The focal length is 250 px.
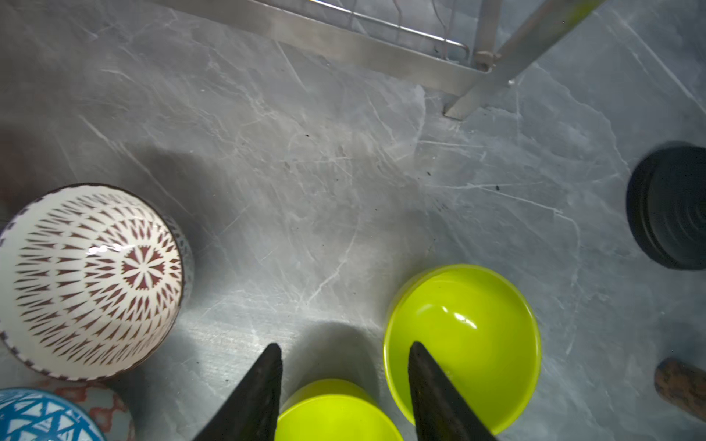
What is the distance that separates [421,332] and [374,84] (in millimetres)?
219

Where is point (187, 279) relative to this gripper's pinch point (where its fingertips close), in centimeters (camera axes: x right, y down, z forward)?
(-10.7, -1.0, 7.1)

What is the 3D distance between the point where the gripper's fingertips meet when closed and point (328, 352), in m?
0.141

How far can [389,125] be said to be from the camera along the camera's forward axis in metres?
0.235

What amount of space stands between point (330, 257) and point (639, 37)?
0.389 meters

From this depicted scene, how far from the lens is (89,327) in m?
0.180

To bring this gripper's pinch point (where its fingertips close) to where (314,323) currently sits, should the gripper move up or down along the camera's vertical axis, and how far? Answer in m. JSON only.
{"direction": "down", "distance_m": 0.039}

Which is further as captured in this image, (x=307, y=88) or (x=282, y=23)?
(x=307, y=88)

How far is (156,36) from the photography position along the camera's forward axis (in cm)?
22.3

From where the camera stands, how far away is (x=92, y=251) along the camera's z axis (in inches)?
7.66

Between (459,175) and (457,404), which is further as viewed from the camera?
(459,175)

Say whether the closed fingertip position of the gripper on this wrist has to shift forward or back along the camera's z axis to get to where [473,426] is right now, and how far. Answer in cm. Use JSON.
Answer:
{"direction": "back", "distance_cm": 3.7}

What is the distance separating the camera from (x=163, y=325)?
0.573ft

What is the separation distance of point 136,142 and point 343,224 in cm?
19.4

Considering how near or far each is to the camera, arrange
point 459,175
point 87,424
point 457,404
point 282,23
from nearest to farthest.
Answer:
point 457,404 → point 87,424 → point 282,23 → point 459,175

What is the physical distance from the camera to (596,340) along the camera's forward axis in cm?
24.0

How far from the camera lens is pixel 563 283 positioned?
0.790ft

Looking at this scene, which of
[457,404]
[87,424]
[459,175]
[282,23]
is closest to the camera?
[457,404]

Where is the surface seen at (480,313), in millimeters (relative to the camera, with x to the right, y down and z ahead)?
(116, 78, 212)

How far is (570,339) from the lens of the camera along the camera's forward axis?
239 millimetres

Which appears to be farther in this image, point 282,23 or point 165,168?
point 165,168

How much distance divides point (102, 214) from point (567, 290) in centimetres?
41.0

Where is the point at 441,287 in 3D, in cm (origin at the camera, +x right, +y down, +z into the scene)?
(8.5, 5.9, 21.9)

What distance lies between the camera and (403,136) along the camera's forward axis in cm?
23.5

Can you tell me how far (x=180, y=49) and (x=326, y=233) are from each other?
204 mm

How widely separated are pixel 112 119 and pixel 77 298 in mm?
140

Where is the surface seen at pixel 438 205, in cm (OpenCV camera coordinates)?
(8.8, -0.9, 23.5)
